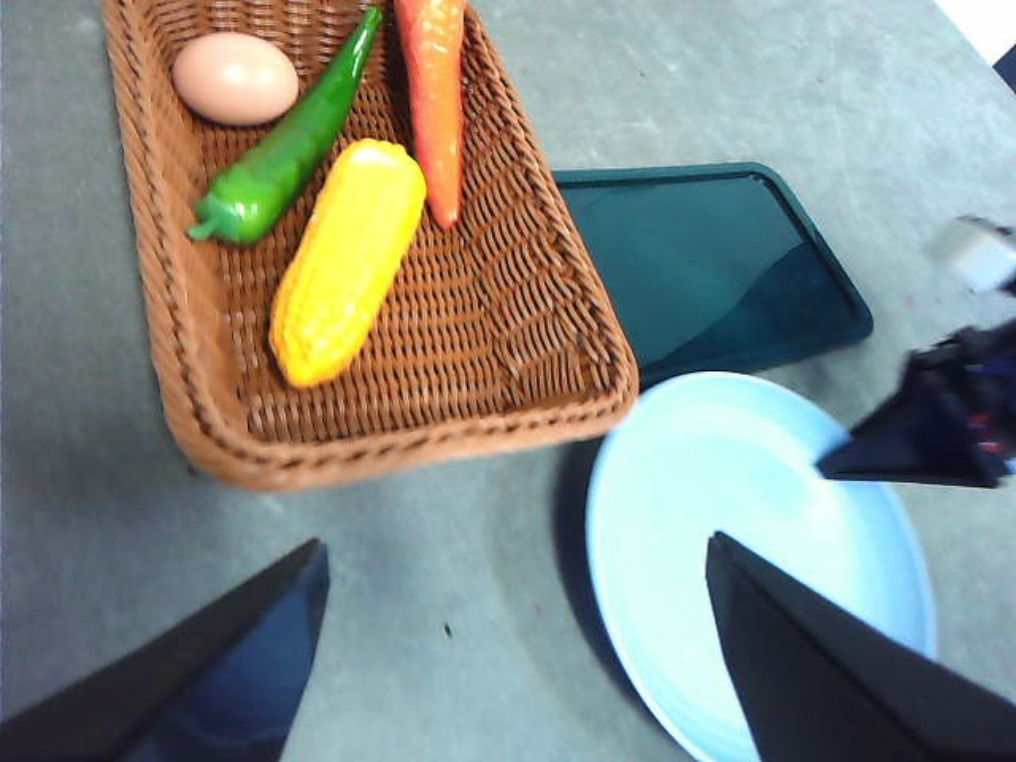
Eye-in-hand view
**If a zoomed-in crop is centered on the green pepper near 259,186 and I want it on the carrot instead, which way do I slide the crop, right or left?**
right

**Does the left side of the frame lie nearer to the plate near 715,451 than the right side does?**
no

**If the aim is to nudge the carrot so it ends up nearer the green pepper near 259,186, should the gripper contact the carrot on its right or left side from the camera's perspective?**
right

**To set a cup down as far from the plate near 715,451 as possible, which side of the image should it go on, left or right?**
left

